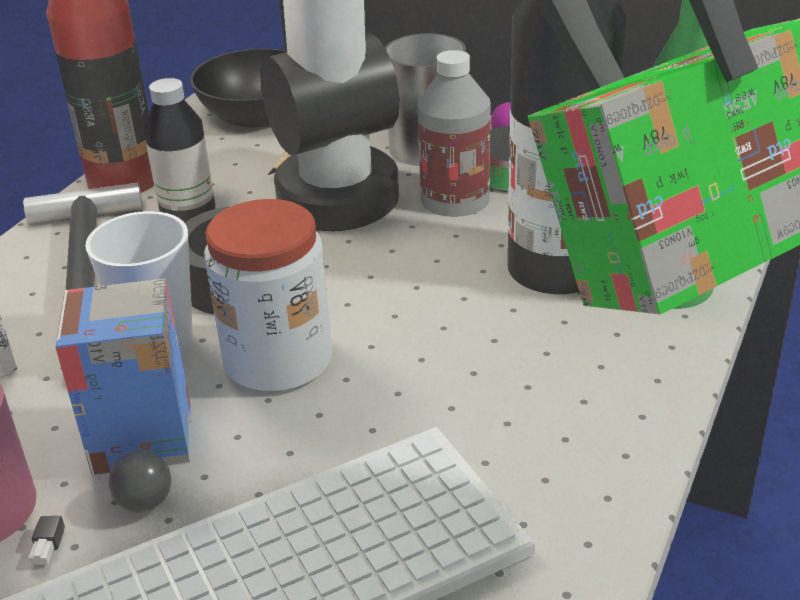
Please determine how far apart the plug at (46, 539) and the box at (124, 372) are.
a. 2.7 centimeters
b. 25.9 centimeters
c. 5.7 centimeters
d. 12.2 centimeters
d.
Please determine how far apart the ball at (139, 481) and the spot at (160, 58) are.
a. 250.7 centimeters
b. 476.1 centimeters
a.
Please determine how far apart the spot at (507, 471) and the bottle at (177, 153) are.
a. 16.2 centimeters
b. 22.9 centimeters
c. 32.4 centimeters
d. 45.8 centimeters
d.
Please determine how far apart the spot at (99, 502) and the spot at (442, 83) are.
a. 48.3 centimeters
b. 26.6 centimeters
a.
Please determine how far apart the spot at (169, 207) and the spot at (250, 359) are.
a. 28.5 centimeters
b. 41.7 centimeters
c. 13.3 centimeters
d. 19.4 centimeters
a.
